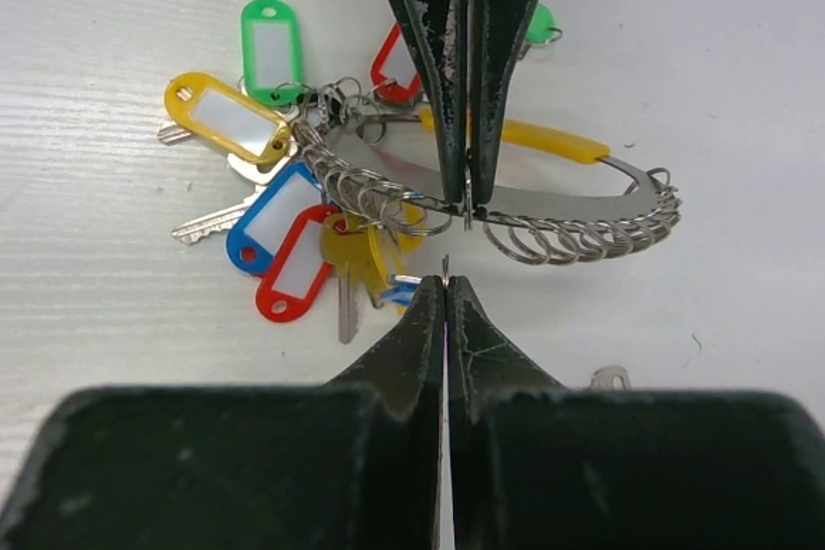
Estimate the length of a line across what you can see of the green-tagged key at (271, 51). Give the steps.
Physical size ≈ 2.3 cm
Opposite edges: (244, 53), (302, 50)
Size in pixels = √((302 − 244)² + (53 − 50)²) = 58 px
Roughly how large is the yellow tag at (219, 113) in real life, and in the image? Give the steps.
Physical size ≈ 4.8 cm
Opposite edges: (169, 87), (287, 149)
Size in pixels = √((287 − 169)² + (149 − 87)²) = 133 px
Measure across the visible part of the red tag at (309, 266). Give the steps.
Physical size ≈ 2.2 cm
Opposite edges: (278, 249), (327, 277)
Size in pixels = √((327 − 278)² + (277 − 249)²) = 56 px
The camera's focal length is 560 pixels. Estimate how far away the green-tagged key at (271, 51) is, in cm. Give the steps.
Distance = focal length × physical size ÷ size in pixels = 560 × 2.3 ÷ 58 = 22.2 cm
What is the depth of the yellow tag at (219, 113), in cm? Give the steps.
Distance = focal length × physical size ÷ size in pixels = 560 × 4.8 ÷ 133 = 20.2 cm
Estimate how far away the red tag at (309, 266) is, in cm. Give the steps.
Distance = focal length × physical size ÷ size in pixels = 560 × 2.2 ÷ 56 = 22.0 cm
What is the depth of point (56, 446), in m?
0.031
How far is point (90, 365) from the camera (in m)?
0.190
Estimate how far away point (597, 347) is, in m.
0.260
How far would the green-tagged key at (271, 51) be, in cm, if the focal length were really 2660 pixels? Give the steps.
Distance = focal length × physical size ÷ size in pixels = 2660 × 2.3 ÷ 58 = 105.5 cm
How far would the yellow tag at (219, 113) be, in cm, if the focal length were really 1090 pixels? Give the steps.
Distance = focal length × physical size ÷ size in pixels = 1090 × 4.8 ÷ 133 = 39.3 cm
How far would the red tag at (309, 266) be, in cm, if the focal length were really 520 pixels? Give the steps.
Distance = focal length × physical size ÷ size in pixels = 520 × 2.2 ÷ 56 = 20.4 cm
